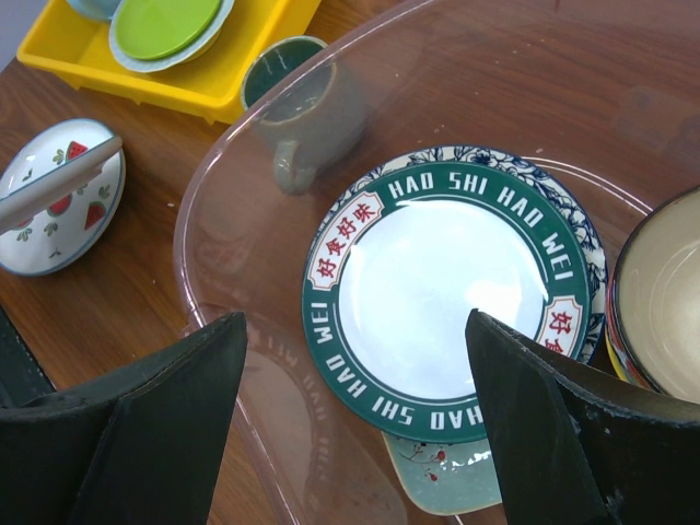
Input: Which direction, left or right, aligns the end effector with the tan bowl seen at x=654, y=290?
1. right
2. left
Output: 1.
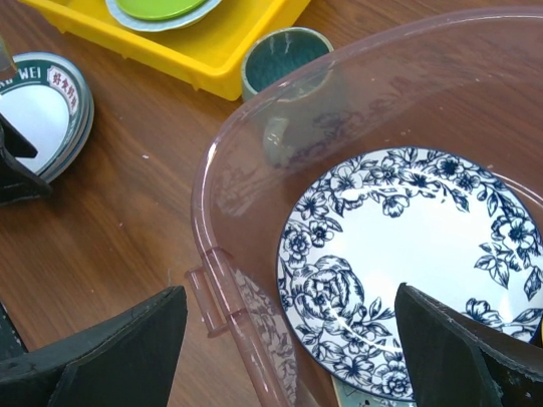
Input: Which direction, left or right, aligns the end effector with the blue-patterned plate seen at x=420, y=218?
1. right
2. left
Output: 1.
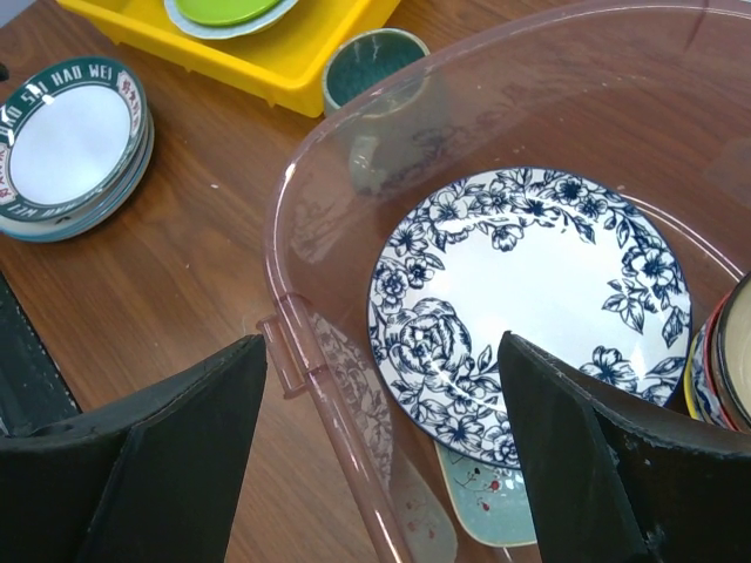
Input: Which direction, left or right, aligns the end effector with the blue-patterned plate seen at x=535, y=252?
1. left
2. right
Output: 2.
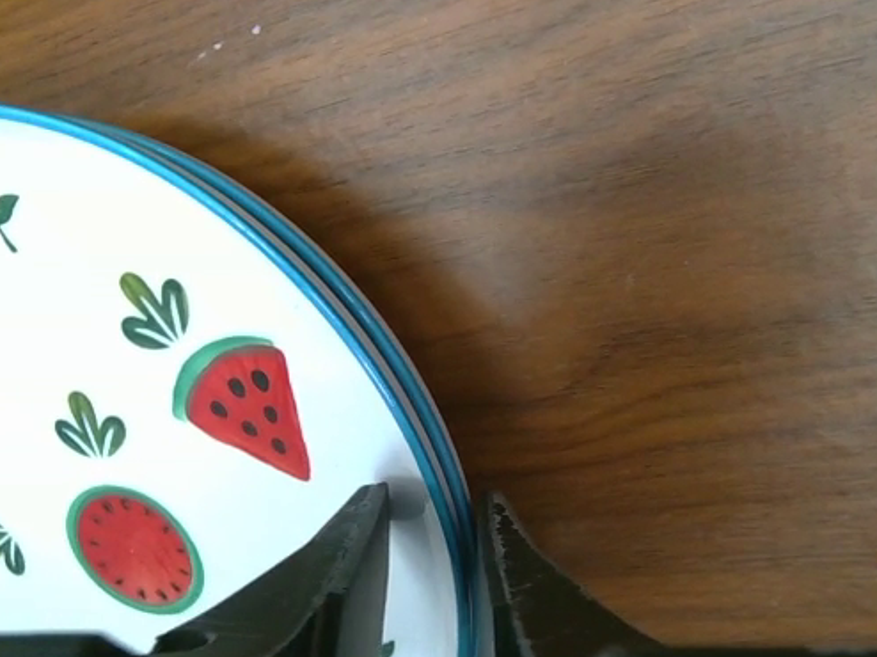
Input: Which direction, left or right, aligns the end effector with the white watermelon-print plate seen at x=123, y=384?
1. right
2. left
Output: 2.
